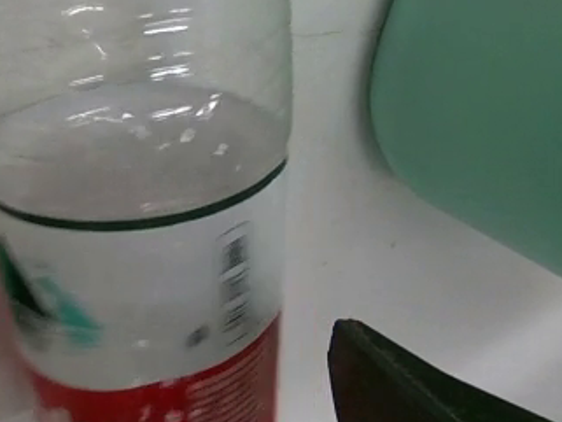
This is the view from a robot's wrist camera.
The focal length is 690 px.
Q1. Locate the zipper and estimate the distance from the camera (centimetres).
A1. No zipper in view, so I can't say.

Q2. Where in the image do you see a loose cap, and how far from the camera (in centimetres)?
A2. There isn't a loose cap in this view.

Q3. At which pixel can you see the bottle, and how far away, in centimetres?
A3. <147, 354>, 12 centimeters

